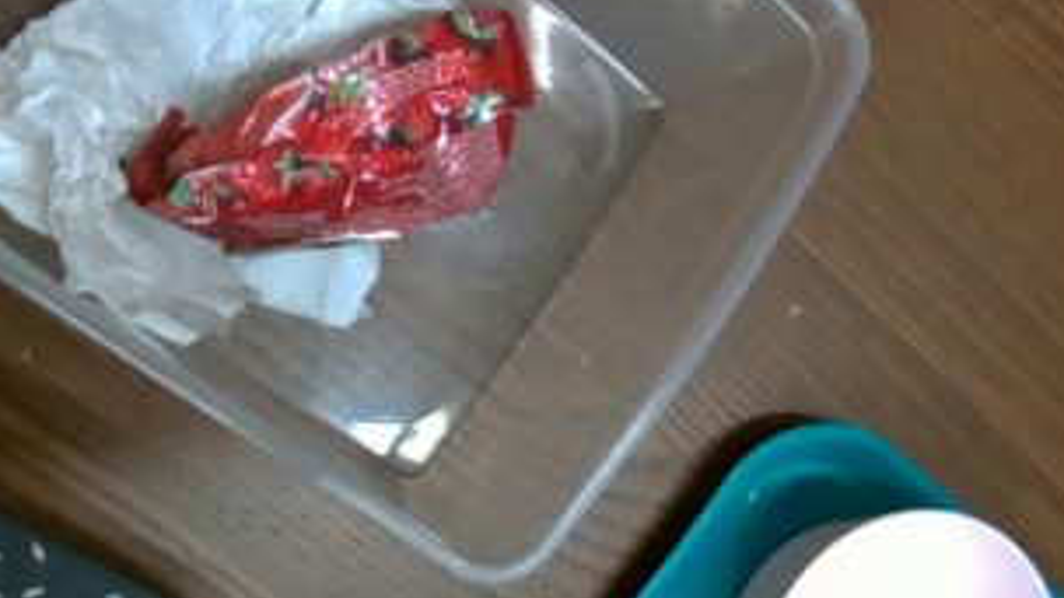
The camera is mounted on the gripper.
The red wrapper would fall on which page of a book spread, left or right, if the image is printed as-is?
left

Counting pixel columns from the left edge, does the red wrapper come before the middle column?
yes

